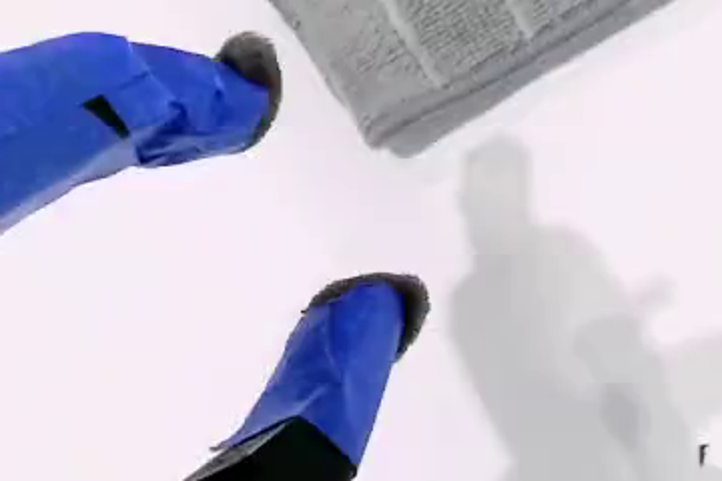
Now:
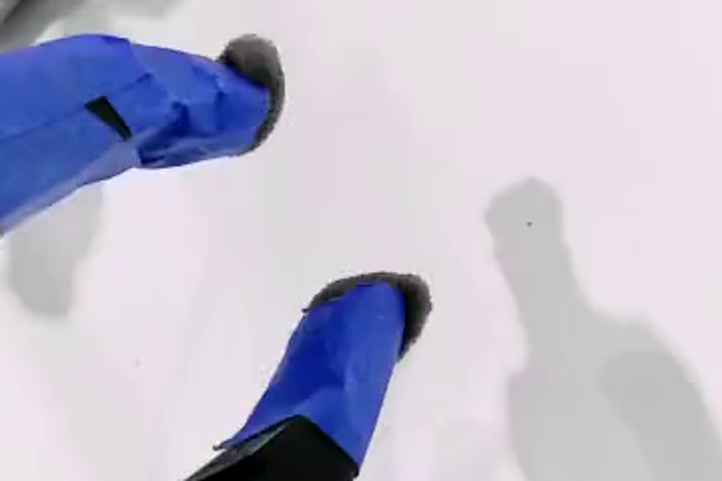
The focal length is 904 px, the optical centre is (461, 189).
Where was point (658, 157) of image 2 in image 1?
out of view
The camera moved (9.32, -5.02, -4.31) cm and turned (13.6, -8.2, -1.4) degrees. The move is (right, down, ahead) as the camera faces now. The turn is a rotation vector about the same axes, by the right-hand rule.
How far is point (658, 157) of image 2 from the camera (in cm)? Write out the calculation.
Same point in image 1: out of view, so can't triangulate
Depth by eye: about 19.6 cm
